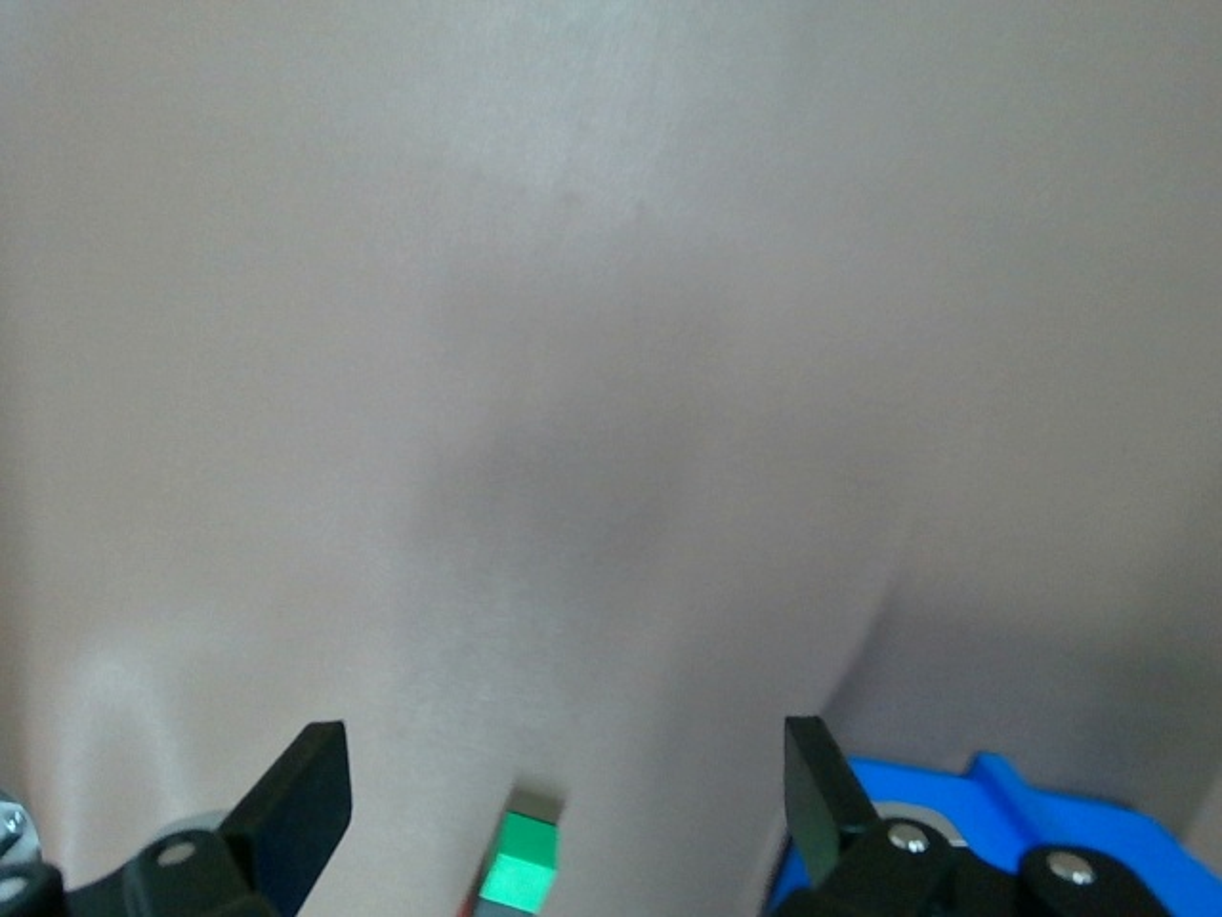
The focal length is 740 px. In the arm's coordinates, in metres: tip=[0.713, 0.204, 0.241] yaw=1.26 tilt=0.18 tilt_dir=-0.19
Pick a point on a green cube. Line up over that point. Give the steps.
Green cube: at (520, 860)
Going straight down, the gripper lands at: (581, 440)
Gap right in the picture ≈ -0.042 m
Gap up in the picture ≈ -0.256 m
Picture right, in the arm's axes = (cos(yaw), sin(yaw)) = (cos(1.26), sin(1.26)) = (0.306, 0.952)
Picture up, in the arm's axes = (-sin(yaw), cos(yaw)) = (-0.952, 0.306)
Move = gap right × picture right + gap up × picture up = -0.042 × (0.306, 0.952) + (-0.256) × (-0.952, 0.306) = (0.231, -0.118) m
Goal = tip + move = (0.713, 0.204) + (0.231, -0.118) = (0.944, 0.086) m
Length of the move = √(0.231² + (-0.118)²) = 0.259 m
Lined up before moving (within 0.02 m)? 0.259 ≥ 0.02, so no
